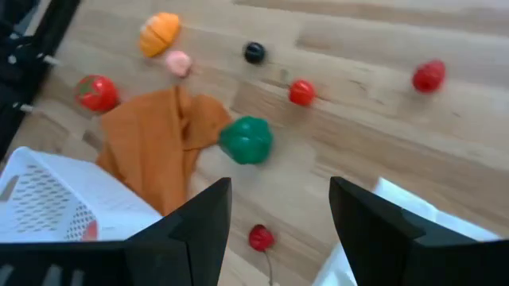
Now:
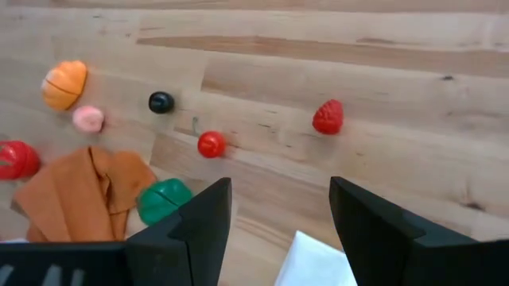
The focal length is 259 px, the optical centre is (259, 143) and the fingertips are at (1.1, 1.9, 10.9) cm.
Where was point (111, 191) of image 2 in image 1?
[188, 129]
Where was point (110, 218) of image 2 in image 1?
[184, 154]
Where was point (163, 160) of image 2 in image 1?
[244, 107]
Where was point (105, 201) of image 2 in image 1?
[181, 137]
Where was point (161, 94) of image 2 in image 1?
[256, 44]
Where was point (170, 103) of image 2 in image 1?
[262, 55]
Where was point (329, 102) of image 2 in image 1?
[435, 59]
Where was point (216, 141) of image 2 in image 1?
[309, 89]
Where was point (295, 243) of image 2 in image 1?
[378, 189]
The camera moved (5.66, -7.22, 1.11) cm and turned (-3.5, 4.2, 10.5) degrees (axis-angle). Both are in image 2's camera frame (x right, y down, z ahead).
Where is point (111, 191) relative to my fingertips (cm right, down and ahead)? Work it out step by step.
In image 1: (188, 129)
Lens distortion: small
Without the rotation = (188, 129) rotated by (3.5, -4.2, -10.5) degrees = (164, 128)
Disparity in y = 128 − 191 = -63 px
Pixels from centre = 128 − 143 = -15 px
Depth = (focal length × move down − pixels from centre × move ahead) ÷ disparity = (259 × (-7.22) − (-15) × 1.11) ÷ (-63) = (-1869.98 − (-16.65)) ÷ (-63) = -1853.33 ÷ (-63) = 29.4 cm
Right of the camera ≈ -17.0 cm
Down from the camera ≈ 5.6 cm
From the fingertips = (right, down, depth) − fingertips = (-17.0, 5.6, 29.4) − (1.1, 1.9, 10.9) = (-18.1, 3.7, 18.5) cm
Between the fingers? no
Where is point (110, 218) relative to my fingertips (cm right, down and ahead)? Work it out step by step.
In image 1: (184, 154)
Lens distortion: small
Without the rotation = (184, 154) rotated by (3.5, -4.2, -10.5) degrees = (165, 154)
Disparity in y = 154 − 218 = -64 px
Pixels from centre = 154 − 143 = 11 px
Depth = (focal length × move down − pixels from centre × move ahead) ÷ disparity = (259 × (-7.22) − 11 × 1.11) ÷ (-64) = (-1869.98 − 12.21) ÷ (-64) = -1882.19 ÷ (-64) = 29.4 cm
Right of the camera ≈ -17.1 cm
Down from the camera ≈ 8.7 cm
From the fingertips = (right, down, depth) − fingertips = (-17.1, 8.7, 29.4) − (1.1, 1.9, 10.9) = (-18.2, 6.8, 18.5) cm
Between the fingers? no
